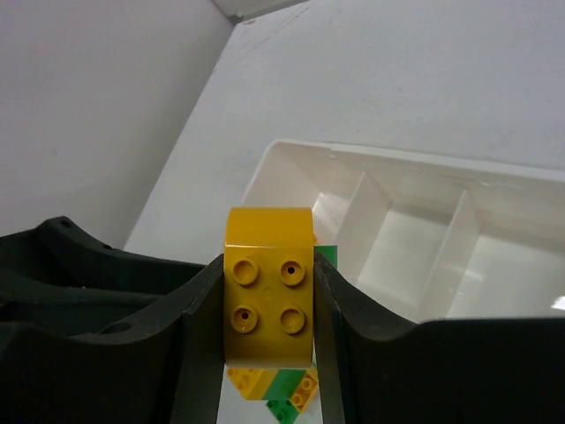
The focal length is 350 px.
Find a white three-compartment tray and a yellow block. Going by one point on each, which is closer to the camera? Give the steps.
White three-compartment tray: at (481, 236), depth ≈ 28.0 cm
Yellow block: at (269, 240), depth ≈ 12.1 cm
Comparison: 12.1 < 28.0
Answer: yellow block
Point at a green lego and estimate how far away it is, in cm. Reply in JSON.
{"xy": [283, 410], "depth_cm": 32.0}
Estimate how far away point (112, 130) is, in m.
0.693
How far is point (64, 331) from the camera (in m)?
0.160
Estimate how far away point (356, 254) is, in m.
0.322
